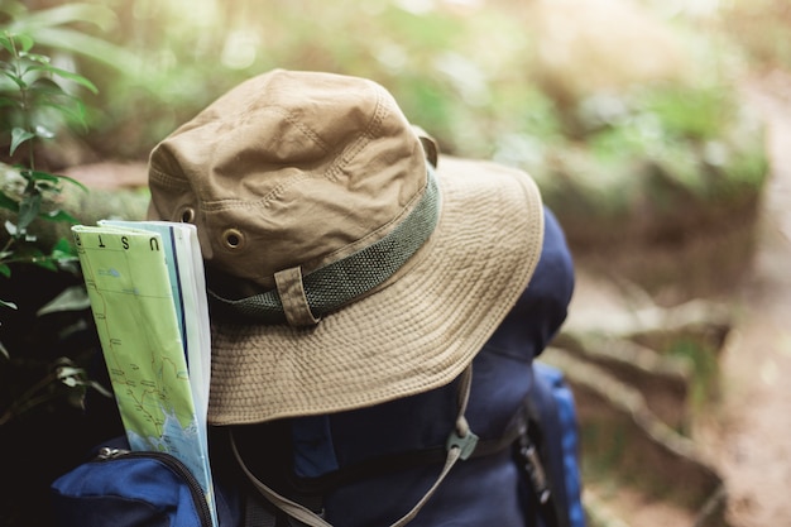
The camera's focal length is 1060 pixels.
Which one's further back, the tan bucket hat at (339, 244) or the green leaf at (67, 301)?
the green leaf
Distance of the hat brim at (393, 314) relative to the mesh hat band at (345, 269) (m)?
0.05 m
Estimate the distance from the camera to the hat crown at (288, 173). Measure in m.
0.72 m
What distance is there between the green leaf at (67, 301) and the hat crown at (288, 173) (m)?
0.24 m
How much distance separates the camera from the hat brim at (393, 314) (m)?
0.74 m
